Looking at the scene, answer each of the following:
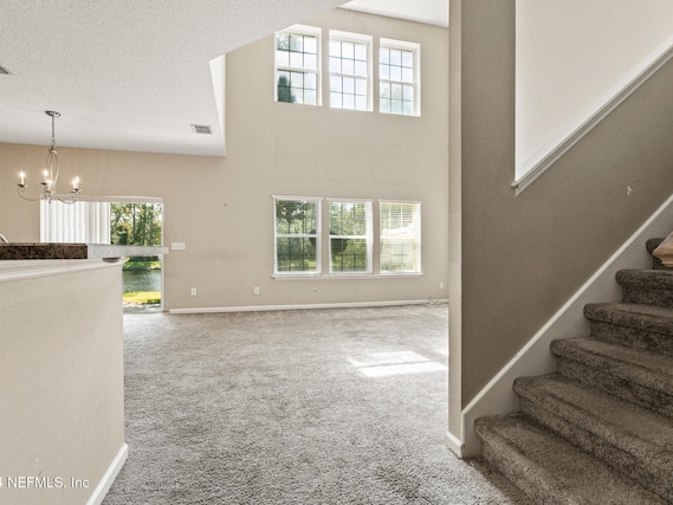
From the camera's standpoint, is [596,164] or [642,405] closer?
[642,405]

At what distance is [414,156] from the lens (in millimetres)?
7497

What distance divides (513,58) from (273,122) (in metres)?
5.29

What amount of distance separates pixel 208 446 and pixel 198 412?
1.60 feet

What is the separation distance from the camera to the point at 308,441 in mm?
2096

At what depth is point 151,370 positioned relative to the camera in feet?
11.0

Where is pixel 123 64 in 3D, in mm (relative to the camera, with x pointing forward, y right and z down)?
(3181, -1762, -1556)

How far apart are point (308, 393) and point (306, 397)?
0.31ft

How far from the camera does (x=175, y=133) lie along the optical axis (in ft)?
17.0

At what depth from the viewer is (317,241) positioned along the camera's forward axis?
7.08m

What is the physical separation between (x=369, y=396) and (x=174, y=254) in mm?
4722

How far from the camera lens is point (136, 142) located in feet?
18.6

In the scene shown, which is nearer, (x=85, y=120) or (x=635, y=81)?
(x=635, y=81)

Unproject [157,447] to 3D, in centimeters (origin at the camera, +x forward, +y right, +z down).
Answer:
(204, -95, 104)

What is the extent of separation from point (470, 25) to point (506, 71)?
304 millimetres

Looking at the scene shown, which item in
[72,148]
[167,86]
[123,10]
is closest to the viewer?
[123,10]

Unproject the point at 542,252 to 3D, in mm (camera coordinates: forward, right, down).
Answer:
(2040, 1099, 0)

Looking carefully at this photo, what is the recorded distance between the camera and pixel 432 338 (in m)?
4.56

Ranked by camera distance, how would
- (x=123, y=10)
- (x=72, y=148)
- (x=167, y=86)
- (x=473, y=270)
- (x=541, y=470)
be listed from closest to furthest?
(x=541, y=470)
(x=473, y=270)
(x=123, y=10)
(x=167, y=86)
(x=72, y=148)

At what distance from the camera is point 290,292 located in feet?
22.5

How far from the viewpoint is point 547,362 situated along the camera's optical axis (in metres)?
2.05

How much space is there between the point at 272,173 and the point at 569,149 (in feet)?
17.5
